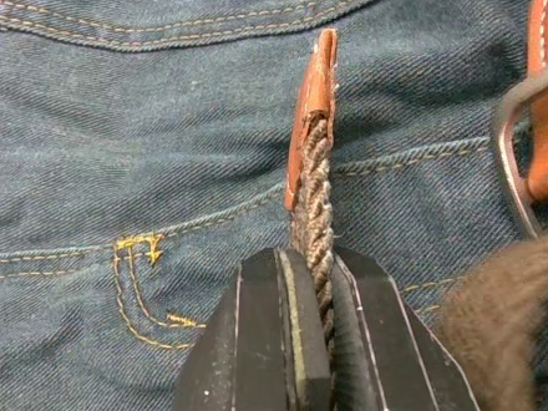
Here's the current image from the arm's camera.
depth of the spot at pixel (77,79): 177 mm.
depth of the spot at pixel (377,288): 72 mm.
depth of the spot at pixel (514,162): 103 mm.
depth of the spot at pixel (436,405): 57 mm.
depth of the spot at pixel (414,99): 122 mm.
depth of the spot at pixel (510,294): 79 mm.
